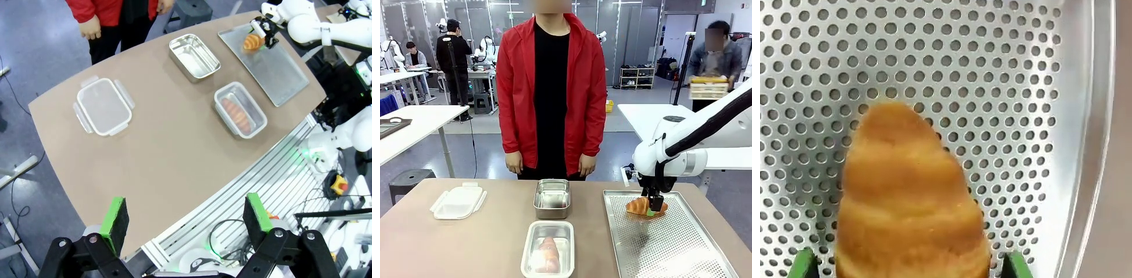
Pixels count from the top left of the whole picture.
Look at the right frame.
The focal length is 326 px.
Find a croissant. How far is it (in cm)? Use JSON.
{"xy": [909, 224], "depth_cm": 11.5}
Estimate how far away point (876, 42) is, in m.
0.133
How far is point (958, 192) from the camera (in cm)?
12.5
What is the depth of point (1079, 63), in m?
0.146
